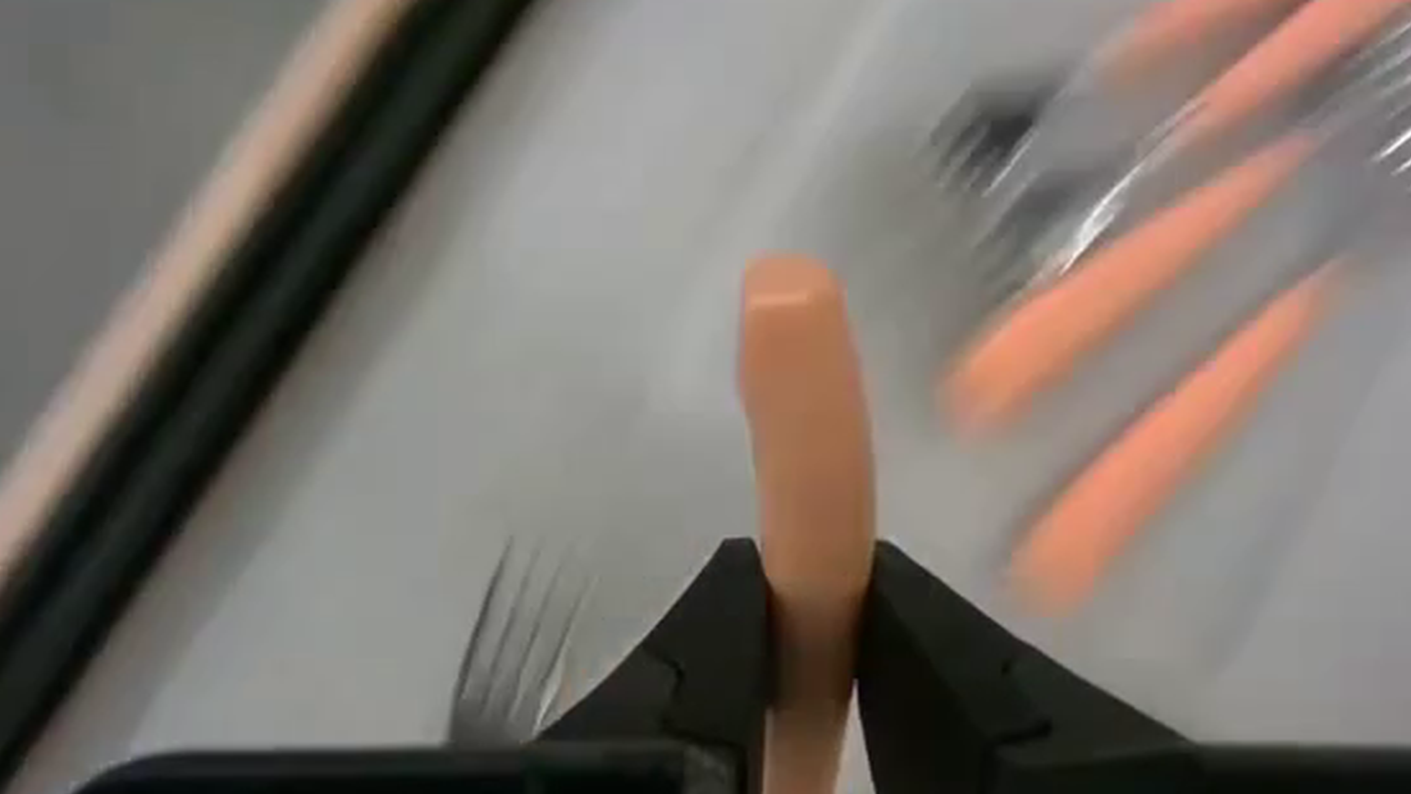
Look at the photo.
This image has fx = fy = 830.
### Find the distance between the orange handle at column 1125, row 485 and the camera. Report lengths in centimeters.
approximately 20.5 cm

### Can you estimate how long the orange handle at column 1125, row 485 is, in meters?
approximately 0.110 m

